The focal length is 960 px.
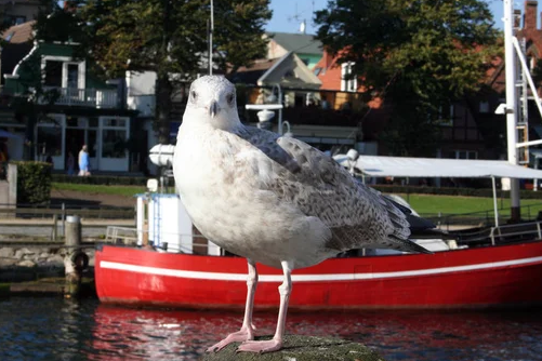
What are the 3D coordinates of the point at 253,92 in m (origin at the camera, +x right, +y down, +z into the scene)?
(-0.94, -4.78, 52.12)

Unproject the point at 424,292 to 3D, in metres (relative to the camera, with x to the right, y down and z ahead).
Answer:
(3.51, 2.56, 22.05)

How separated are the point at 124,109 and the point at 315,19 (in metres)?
11.4

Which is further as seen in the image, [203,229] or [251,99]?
[251,99]

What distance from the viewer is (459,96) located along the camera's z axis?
5221cm

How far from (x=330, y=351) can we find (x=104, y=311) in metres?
18.7

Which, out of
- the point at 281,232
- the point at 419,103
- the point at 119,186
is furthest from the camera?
the point at 419,103

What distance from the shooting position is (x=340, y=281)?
21806 mm

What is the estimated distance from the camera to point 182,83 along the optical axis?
4293cm

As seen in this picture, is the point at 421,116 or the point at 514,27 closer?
the point at 514,27

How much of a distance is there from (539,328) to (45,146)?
33750 mm

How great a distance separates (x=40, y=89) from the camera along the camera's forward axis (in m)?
46.6

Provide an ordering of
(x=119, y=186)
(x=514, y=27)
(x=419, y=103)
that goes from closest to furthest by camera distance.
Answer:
(x=514, y=27) < (x=119, y=186) < (x=419, y=103)

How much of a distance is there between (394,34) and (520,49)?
23.6 m

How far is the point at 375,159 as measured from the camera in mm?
22071

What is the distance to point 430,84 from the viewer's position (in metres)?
48.3

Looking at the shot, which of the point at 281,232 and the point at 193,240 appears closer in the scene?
the point at 281,232

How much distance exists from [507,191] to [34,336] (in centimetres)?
3134

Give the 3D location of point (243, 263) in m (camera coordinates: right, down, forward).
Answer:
(-0.60, 1.82, 21.21)

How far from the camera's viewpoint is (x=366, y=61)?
50675 millimetres

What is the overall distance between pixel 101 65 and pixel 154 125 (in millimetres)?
4793

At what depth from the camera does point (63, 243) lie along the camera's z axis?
24292 millimetres

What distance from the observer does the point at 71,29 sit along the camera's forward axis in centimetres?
4541
